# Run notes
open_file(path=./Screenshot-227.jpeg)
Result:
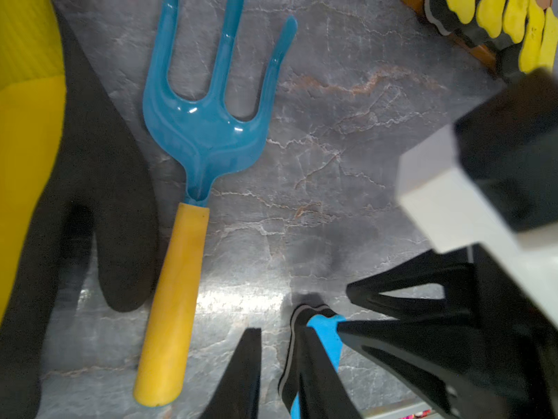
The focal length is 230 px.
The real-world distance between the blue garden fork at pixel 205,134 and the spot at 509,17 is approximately 11.6 inches.
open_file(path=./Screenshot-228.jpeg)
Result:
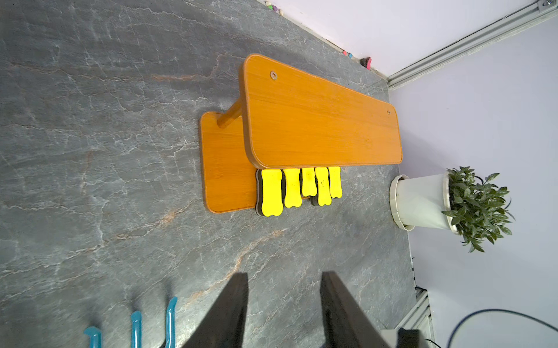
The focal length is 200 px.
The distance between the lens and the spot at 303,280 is 13.8 inches.
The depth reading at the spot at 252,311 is 11.3 inches.
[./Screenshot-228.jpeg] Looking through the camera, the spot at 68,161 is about 7.6 inches away.
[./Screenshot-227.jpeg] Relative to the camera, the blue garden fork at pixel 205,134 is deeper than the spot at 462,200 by 2.4 inches.
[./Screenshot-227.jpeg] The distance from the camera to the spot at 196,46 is 5.3 inches.
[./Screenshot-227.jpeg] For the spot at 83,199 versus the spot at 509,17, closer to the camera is the spot at 83,199.
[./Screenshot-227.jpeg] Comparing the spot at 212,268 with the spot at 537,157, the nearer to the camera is the spot at 537,157.
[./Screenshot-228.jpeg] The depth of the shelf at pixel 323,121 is 8.5 inches.
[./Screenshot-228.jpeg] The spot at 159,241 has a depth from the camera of 9.1 inches.
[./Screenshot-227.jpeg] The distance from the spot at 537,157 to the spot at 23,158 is 6.4 inches.
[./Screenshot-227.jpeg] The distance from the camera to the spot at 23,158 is 3.4 inches.
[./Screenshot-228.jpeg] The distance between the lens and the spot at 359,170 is 19.9 inches.
